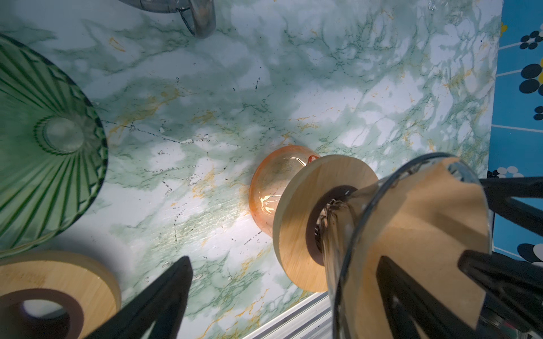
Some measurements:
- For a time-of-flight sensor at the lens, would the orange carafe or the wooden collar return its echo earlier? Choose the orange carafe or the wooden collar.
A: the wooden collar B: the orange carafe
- A: the wooden collar
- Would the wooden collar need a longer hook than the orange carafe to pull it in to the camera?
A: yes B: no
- B: no
